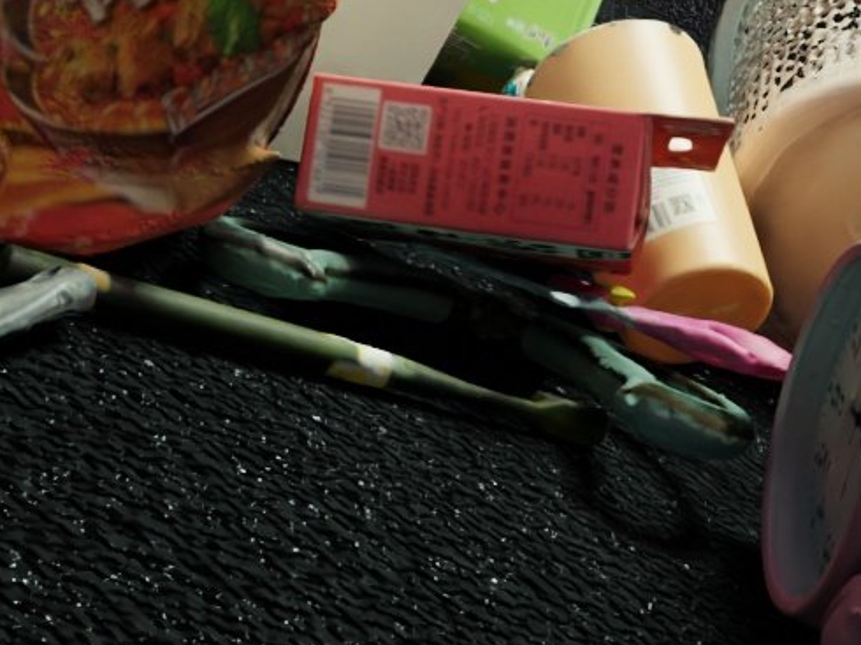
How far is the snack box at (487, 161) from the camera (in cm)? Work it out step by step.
Edges: (306, 119), (717, 163)
True span across the line of sight ≈ 13.4 cm
Span in pixels = √((717 - 306)² + (163 - 119)²) = 413 px
Focal length ≈ 1610 px
Depth = focal length · true span / span in pixels = 1610 · 13.4 / 413 = 52.2 cm
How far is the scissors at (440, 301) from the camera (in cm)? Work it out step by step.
Edges: (201, 227), (752, 437)
True span across the line of sight ≈ 17.8 cm
Span in pixels = √((752 - 201)² + (437 - 227)²) = 590 px
Depth = focal length · true span / span in pixels = 1610 · 17.8 / 590 = 48.6 cm
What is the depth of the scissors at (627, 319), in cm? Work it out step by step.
Edges: (444, 260), (792, 360)
True span across the line of sight ≈ 11.5 cm
Span in pixels = √((792 - 444)² + (360 - 260)²) = 362 px
Depth = focal length · true span / span in pixels = 1610 · 11.5 / 362 = 51.1 cm
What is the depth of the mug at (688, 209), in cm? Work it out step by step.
Edges: (612, 21), (740, 326)
True span across the line of sight ≈ 12.9 cm
Span in pixels = √((740 - 612)² + (326 - 21)²) = 331 px
Depth = focal length · true span / span in pixels = 1610 · 12.9 / 331 = 62.7 cm
